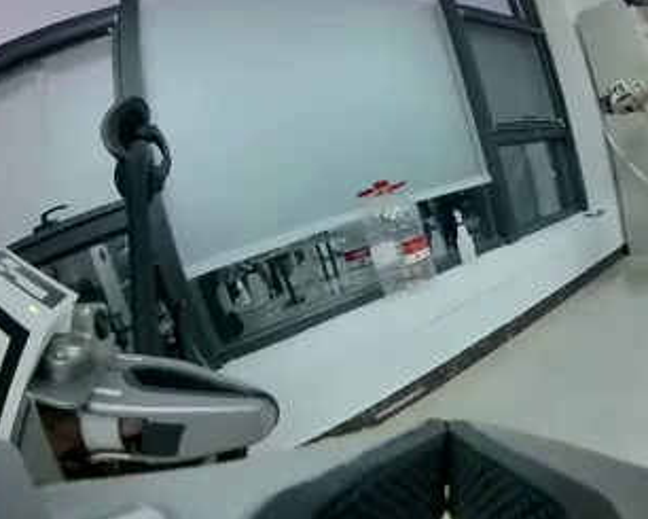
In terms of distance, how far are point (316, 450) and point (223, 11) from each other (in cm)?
180.5

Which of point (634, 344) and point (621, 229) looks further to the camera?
point (621, 229)

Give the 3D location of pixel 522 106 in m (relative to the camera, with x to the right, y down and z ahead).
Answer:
(1.244, -1.062, 1.729)

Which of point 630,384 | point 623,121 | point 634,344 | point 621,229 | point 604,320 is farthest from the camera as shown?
point 621,229

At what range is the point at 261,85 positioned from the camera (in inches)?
55.47

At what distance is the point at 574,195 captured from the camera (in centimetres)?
185.6

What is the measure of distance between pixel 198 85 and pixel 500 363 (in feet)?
5.791

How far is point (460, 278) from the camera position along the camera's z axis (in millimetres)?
1403

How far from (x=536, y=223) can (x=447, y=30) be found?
4.504ft

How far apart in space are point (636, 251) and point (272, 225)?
2322 millimetres

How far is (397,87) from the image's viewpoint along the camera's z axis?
1549 millimetres

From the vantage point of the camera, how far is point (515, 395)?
941 millimetres

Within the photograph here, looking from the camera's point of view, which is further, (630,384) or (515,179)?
(515,179)

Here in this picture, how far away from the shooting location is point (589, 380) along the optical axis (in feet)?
2.606

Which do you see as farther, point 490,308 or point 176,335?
point 490,308

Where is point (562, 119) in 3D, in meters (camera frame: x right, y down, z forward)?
(1.653, -1.078, 1.776)

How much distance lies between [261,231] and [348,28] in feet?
3.650

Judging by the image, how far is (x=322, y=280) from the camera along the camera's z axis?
1.544 meters

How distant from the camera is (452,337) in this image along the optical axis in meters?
1.242

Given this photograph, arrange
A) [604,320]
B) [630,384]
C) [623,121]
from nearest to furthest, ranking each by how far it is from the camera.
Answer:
[630,384] → [604,320] → [623,121]

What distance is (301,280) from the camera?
1.513 metres

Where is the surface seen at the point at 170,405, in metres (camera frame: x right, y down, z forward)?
(-0.083, 0.073, 0.164)

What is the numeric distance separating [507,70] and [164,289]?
226.4 cm
